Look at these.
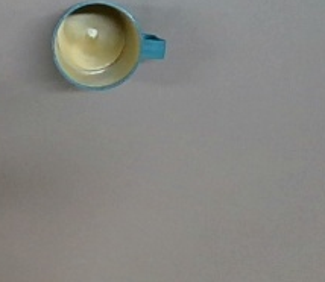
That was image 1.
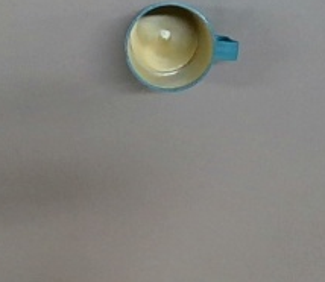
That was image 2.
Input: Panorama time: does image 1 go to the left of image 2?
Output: no
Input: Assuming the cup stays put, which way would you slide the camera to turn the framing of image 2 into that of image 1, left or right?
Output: right
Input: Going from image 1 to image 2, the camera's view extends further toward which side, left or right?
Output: left
